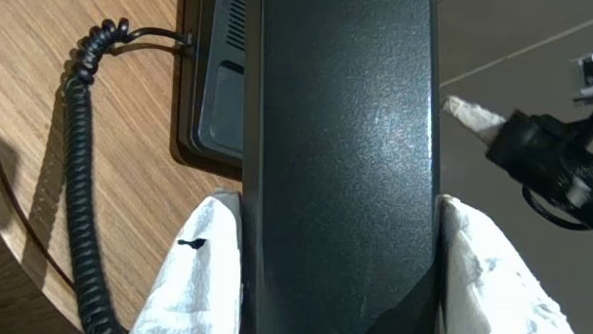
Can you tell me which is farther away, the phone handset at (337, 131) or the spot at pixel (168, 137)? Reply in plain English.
The farther one is the spot at pixel (168, 137).
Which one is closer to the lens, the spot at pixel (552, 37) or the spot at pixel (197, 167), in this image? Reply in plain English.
The spot at pixel (197, 167), I think.
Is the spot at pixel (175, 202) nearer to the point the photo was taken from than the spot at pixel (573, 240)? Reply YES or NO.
YES
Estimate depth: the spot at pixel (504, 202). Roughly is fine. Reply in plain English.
Estimated at 112 centimetres.
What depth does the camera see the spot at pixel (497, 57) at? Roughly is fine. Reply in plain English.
The depth is 117 centimetres.
